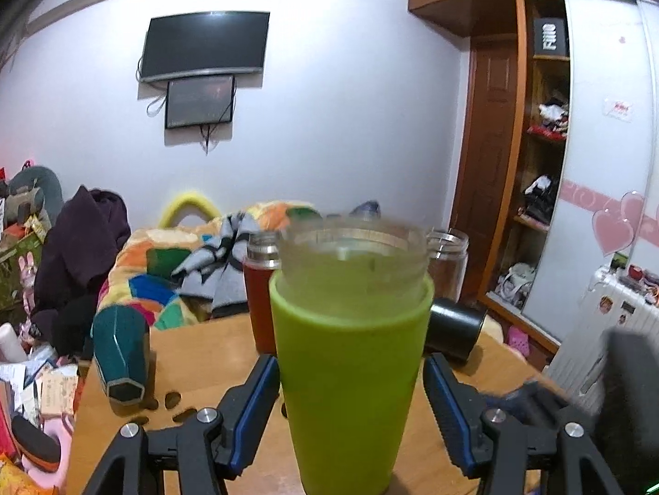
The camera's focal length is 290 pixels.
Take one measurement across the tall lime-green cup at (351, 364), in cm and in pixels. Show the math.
Physical span: about 5.1 cm
Edges: (279, 364), (418, 364)
Apparent span = 418 - 279 = 139 px
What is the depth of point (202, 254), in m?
0.588
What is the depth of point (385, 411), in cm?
10.1
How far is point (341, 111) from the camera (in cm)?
169.6
